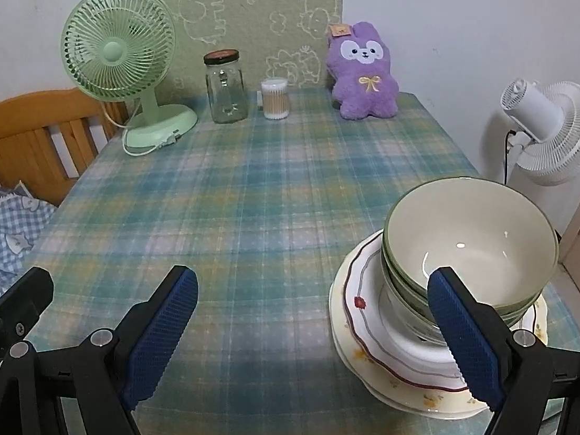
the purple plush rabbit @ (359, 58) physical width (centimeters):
11.6
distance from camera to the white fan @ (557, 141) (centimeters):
59.9
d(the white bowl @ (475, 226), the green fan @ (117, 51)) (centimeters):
54.4
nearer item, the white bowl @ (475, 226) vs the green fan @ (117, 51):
white bowl
